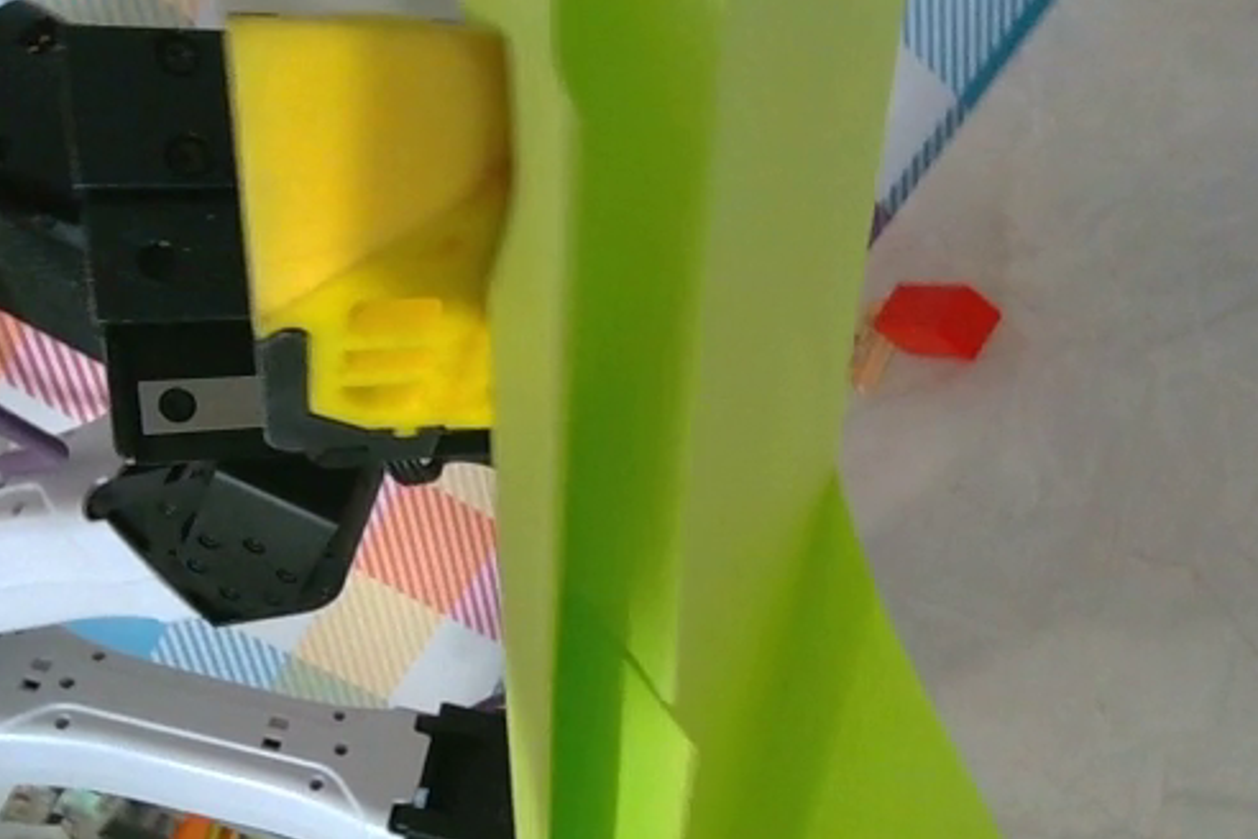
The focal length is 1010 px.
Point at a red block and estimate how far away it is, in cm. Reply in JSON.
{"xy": [937, 321], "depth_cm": 51.7}
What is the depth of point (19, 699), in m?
0.415
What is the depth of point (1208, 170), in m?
0.447
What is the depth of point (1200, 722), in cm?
32.8
